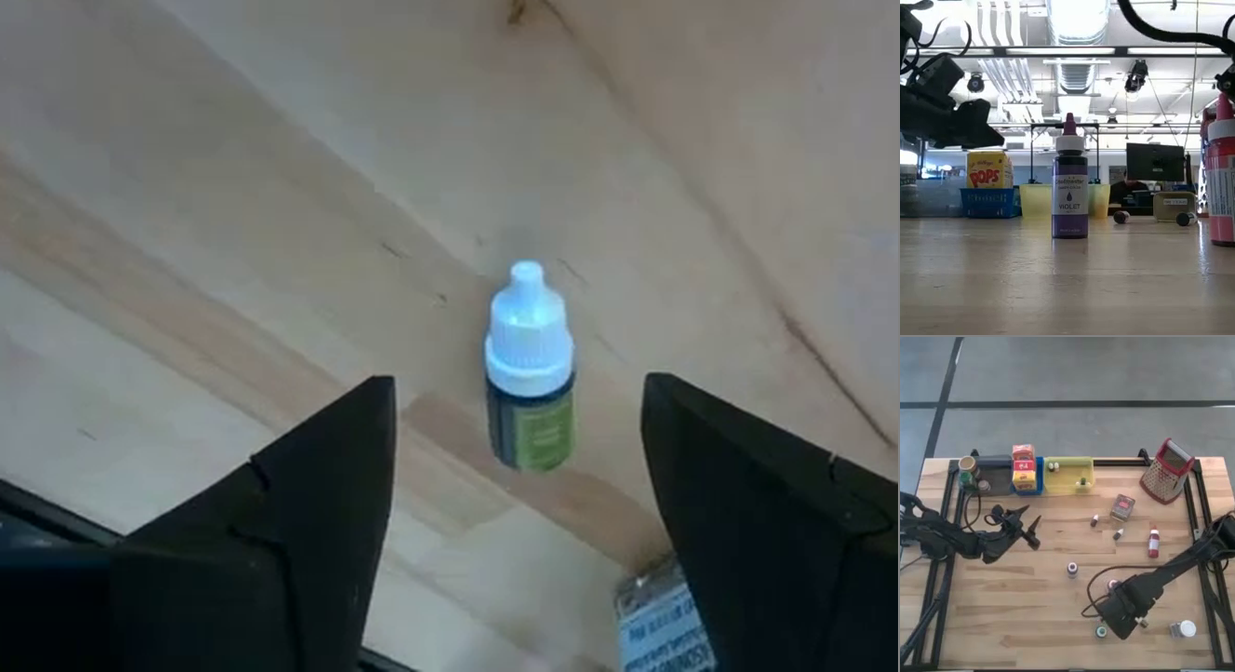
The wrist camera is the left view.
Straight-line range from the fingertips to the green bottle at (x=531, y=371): 2.3 cm.
